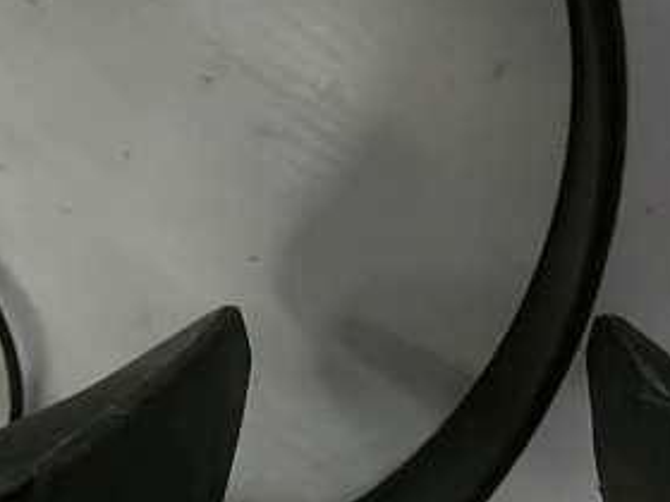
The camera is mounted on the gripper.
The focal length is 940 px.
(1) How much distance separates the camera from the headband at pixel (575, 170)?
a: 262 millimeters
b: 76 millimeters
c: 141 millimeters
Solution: c
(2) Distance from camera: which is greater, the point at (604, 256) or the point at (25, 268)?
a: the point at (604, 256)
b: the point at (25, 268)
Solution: b
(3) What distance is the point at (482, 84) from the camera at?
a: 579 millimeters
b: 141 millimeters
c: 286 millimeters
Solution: b
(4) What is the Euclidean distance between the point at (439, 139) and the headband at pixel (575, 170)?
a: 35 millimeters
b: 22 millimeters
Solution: b
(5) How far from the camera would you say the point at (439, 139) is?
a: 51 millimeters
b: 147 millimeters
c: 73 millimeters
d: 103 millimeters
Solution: b
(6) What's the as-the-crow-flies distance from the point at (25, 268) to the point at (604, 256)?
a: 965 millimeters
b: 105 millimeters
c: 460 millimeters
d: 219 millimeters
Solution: b
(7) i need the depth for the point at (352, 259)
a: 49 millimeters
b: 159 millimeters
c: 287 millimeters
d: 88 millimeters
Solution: b
